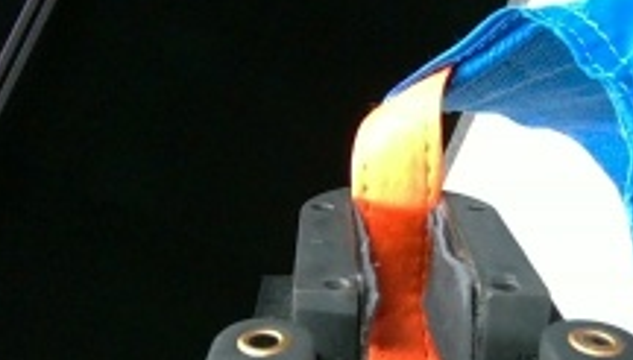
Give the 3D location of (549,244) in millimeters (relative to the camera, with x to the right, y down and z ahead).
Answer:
(188, 52, 506)

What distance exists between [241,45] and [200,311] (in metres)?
0.538

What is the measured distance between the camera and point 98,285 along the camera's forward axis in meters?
1.201

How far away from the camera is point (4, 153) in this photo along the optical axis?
109.2 centimetres

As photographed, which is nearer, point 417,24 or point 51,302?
point 51,302

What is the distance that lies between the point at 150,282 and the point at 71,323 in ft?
0.523

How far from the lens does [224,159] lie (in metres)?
1.260

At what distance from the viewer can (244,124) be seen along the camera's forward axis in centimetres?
126.4

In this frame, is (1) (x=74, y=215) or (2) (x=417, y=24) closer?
(1) (x=74, y=215)

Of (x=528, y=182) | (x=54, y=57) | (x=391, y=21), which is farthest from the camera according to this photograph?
(x=391, y=21)

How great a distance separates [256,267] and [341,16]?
54.8cm

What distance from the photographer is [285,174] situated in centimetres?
132.2

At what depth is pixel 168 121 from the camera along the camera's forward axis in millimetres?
1201

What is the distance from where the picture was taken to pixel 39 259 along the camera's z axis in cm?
114.9

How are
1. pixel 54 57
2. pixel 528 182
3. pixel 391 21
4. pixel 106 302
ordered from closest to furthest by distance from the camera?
pixel 528 182 < pixel 54 57 < pixel 106 302 < pixel 391 21

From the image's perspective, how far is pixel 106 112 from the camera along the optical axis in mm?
1152

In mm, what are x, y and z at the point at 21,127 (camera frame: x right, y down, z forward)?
(-497, -88, 1097)

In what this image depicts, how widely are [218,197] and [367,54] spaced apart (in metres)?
0.434

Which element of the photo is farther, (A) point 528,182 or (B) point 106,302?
(B) point 106,302

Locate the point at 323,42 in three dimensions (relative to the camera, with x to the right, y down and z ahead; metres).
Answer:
(0.017, -0.279, 1.305)

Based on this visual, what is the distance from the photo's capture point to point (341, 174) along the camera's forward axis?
4.524 feet

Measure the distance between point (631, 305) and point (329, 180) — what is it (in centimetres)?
96.5

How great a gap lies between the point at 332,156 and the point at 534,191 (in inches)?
32.80
